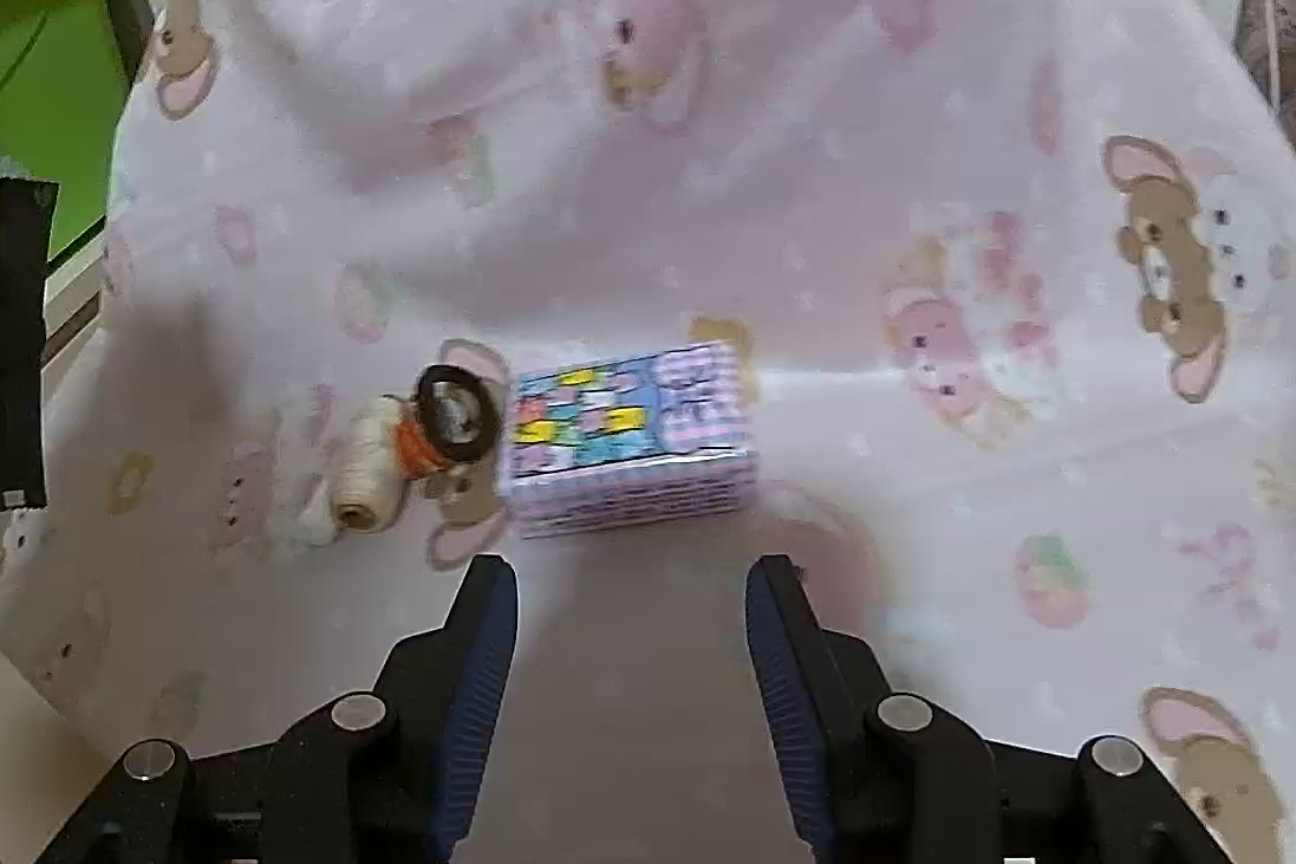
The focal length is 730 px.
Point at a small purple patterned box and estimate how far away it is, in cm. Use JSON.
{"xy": [623, 440], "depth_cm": 20.2}
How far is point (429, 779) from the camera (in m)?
0.068
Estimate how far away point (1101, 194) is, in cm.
20.6
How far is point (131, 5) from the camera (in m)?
0.500
